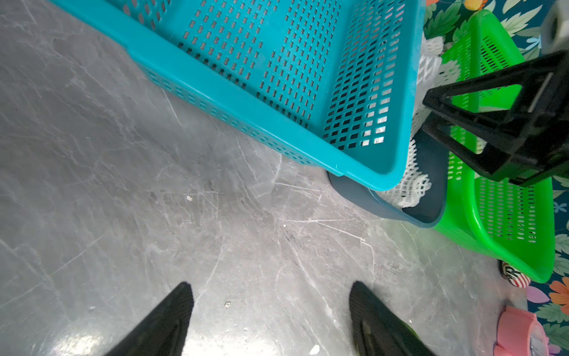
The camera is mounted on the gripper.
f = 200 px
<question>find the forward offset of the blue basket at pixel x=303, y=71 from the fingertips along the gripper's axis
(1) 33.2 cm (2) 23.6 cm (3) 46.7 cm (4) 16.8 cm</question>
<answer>(2) 23.6 cm</answer>
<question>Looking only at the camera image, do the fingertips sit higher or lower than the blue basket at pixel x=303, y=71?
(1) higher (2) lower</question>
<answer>(2) lower</answer>
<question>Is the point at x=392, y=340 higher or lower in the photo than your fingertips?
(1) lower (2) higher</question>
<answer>(1) lower</answer>
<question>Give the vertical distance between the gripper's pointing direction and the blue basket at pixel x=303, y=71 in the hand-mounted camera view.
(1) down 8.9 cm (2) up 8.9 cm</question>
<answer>(2) up 8.9 cm</answer>
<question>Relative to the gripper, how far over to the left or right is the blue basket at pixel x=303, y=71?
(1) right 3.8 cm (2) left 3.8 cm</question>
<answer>(1) right 3.8 cm</answer>
